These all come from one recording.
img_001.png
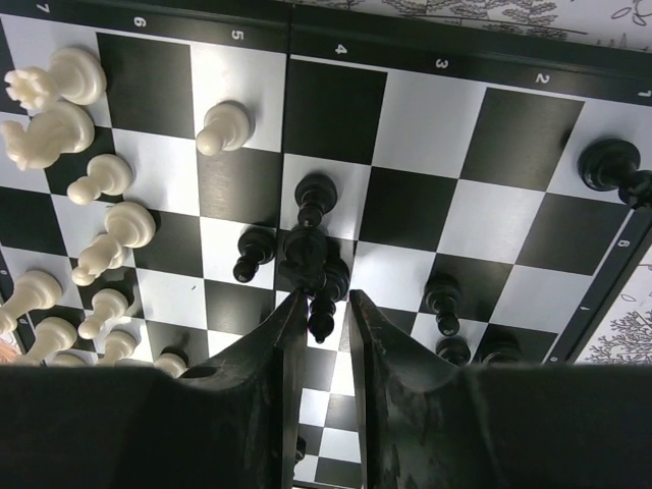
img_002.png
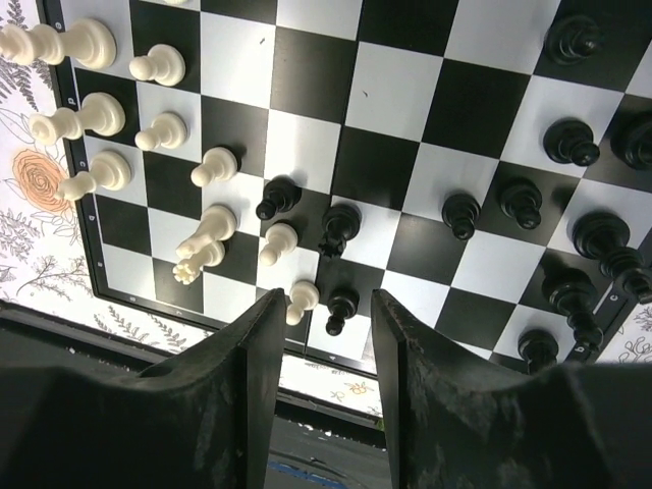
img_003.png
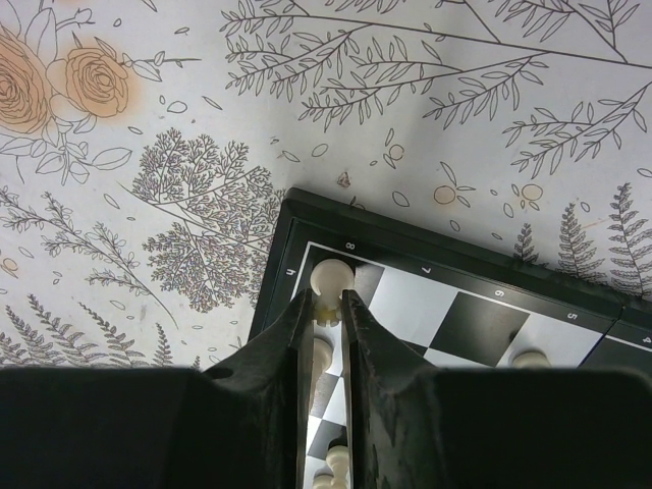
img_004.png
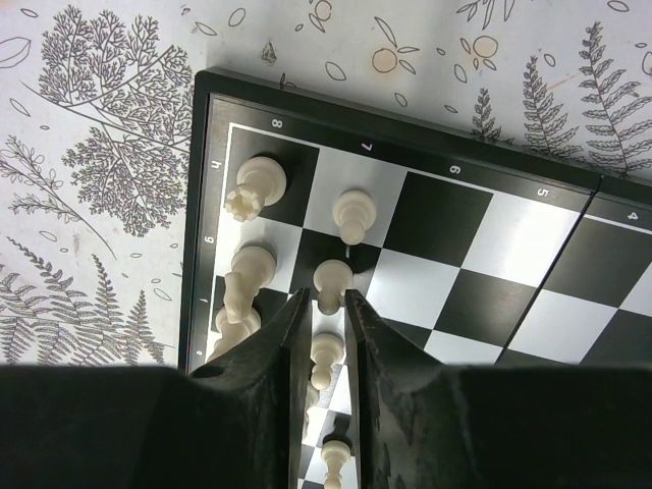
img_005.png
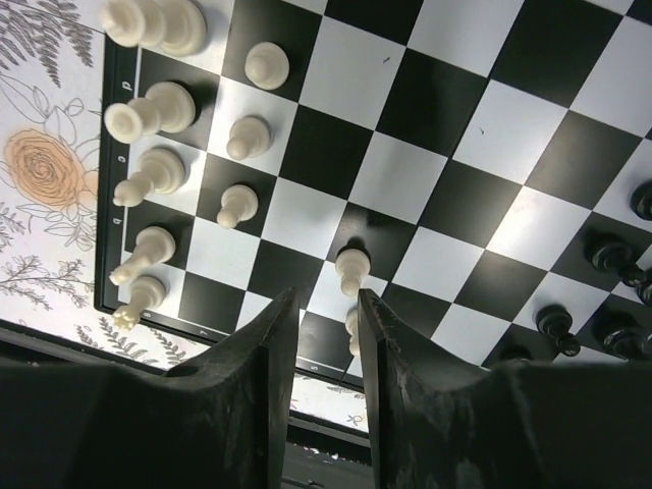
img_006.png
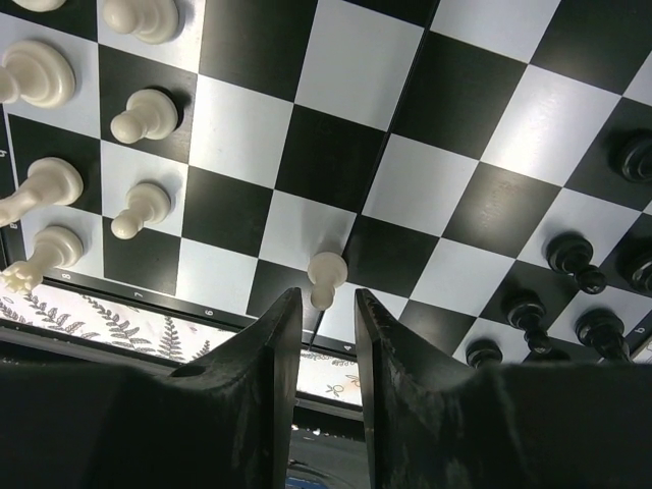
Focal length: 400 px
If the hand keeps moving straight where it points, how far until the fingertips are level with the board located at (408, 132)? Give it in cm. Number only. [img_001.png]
3.6
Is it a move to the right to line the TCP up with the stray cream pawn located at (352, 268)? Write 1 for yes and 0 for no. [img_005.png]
1
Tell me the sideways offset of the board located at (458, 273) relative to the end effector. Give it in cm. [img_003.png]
right 5.3
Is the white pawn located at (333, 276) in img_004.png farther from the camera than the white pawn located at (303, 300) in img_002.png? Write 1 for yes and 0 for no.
0
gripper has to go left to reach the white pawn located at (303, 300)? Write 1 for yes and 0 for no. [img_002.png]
1
